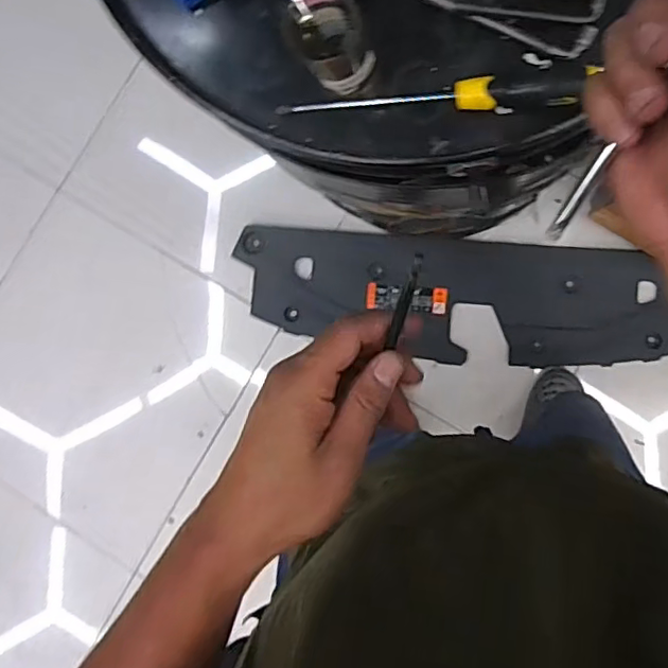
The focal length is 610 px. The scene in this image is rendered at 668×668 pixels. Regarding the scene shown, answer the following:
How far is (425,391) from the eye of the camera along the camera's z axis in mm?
1320

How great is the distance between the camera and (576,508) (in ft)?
1.20

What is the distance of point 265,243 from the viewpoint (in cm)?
136.7

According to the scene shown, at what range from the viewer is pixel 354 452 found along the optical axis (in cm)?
31.8

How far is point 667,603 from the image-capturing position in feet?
0.89

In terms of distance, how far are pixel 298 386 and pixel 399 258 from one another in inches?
40.76

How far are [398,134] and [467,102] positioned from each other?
63 millimetres

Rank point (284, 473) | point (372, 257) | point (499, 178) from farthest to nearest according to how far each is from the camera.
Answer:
point (372, 257) > point (499, 178) > point (284, 473)

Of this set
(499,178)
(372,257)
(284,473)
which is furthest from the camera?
(372,257)

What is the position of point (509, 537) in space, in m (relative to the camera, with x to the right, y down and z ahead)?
(0.098, 0.106, 0.345)

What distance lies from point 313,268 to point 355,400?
1055 millimetres

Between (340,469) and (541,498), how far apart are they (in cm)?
14.4

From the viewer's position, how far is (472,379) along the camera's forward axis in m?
1.32

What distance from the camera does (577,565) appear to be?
0.31m

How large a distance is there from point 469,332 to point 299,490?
41.38 inches

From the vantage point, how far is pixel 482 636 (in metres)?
0.29

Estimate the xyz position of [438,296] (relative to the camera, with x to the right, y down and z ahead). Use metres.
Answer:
(0.233, -0.088, 1.301)

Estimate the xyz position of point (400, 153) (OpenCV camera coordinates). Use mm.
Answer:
(55, -147, 469)

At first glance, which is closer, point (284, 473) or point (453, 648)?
point (453, 648)

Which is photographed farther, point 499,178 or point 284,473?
point 499,178

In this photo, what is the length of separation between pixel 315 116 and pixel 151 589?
0.33 metres

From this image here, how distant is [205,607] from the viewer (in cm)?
33.1
